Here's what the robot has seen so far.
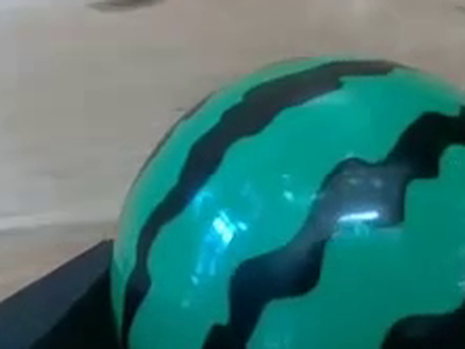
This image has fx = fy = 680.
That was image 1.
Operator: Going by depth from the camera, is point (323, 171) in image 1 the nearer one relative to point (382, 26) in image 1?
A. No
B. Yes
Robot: B
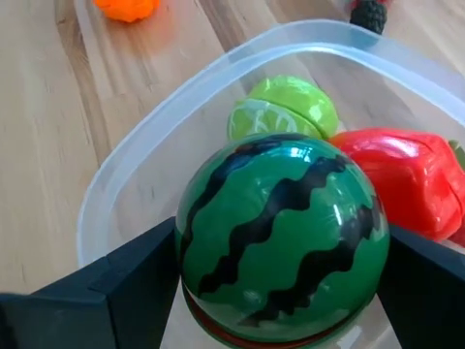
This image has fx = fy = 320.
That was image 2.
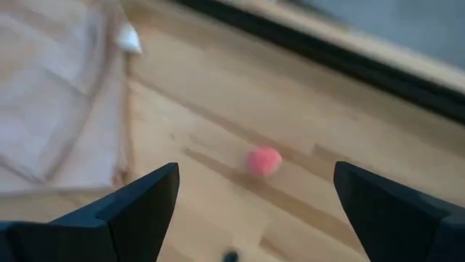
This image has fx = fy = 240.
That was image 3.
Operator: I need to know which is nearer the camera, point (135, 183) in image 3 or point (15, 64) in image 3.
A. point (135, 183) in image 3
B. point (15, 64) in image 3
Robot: A
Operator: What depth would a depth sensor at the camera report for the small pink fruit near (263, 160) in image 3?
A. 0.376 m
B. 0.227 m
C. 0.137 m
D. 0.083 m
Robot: B
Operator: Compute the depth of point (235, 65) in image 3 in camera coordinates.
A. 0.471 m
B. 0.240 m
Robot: B
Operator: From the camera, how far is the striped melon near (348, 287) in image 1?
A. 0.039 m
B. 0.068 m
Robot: B
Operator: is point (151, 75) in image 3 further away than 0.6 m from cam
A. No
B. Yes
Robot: A
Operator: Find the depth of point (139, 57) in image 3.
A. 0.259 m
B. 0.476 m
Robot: A
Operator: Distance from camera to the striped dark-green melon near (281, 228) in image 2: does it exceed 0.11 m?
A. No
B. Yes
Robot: A
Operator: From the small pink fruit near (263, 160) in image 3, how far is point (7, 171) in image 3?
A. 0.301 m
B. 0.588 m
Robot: A
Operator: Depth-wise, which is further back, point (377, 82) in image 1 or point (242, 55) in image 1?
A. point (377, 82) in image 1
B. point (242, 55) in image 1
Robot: B
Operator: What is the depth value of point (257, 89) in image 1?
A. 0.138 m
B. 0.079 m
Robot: B
